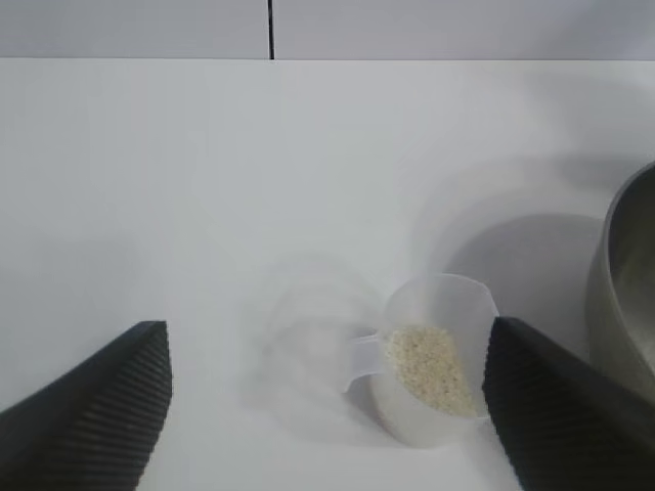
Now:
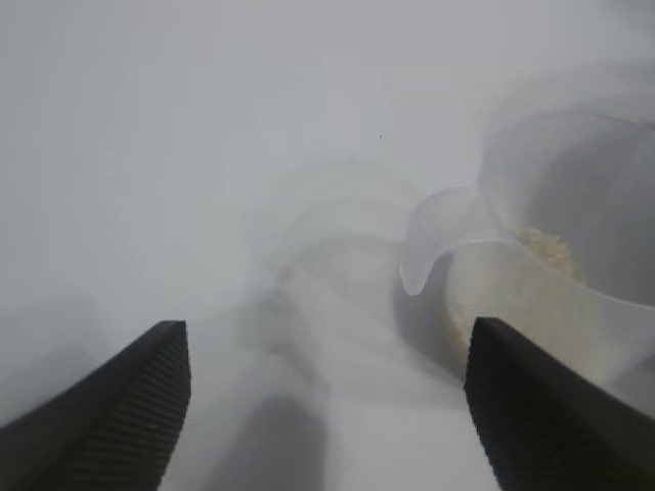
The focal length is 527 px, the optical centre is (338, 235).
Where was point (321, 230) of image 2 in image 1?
[293, 314]
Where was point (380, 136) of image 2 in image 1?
[339, 230]
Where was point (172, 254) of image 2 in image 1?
[188, 335]
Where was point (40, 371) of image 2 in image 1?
hidden
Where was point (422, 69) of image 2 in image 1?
[375, 164]
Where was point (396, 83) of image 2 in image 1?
[354, 179]
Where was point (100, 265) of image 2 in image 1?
hidden
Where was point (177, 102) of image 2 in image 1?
[185, 200]
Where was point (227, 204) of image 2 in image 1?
[226, 292]
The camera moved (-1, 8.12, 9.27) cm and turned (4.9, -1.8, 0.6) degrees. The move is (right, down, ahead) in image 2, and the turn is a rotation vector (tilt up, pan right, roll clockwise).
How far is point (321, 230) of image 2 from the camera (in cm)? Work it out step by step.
Match in image 1: (293, 314)
Lens distortion: small
Without the rotation = (293, 314) rotated by (-4.9, 1.8, -0.6) degrees = (310, 361)
Parallax in y = 361 - 230 = 131 px
Pixels from centre = 361 - 235 = 126 px
Depth = (focal length · move down - pixels from centre · move ahead) / parallax = (527 · 8.12 - 126 · 9.27) / 131 = (4279.24 - 1168.02) / 131 = 3111.22 / 131 = 23.7 cm
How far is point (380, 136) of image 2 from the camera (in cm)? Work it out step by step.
Match in image 1: (339, 230)
Lens distortion: small
Without the rotation = (339, 230) rotated by (-4.9, 1.8, -0.6) degrees = (356, 275)
Parallax in y = 275 - 136 = 139 px
Pixels from centre = 275 - 235 = 40 px
Depth = (focal length · move down - pixels from centre · move ahead) / parallax = (527 · 8.12 - 40 · 9.27) / 139 = (4279.24 - 370.8) / 139 = 3908.44 / 139 = 28.1 cm
